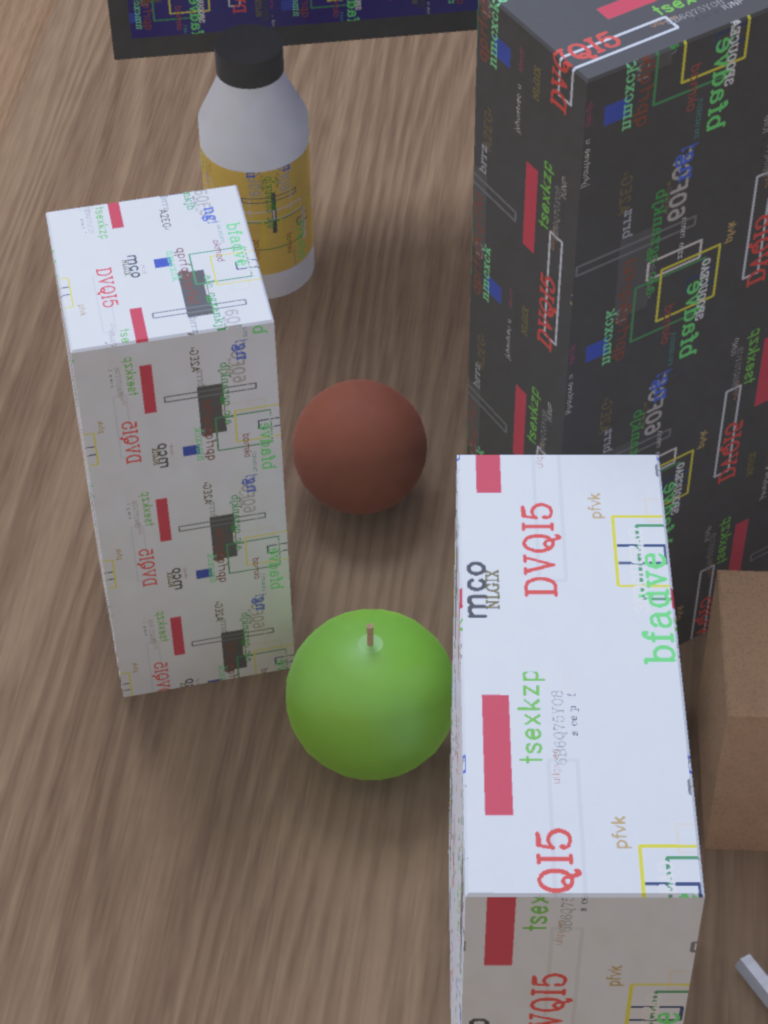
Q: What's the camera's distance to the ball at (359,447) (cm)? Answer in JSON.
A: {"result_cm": 91.2}
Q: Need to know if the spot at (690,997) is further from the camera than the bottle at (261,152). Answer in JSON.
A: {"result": false}
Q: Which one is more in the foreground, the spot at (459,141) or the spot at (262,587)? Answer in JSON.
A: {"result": "spot at (262,587)"}
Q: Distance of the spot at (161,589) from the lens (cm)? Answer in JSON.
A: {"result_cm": 84.4}
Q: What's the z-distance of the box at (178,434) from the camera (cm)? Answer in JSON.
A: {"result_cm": 78.7}
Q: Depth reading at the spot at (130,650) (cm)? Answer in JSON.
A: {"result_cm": 86.6}
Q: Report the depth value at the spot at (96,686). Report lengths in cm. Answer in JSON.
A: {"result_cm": 89.0}
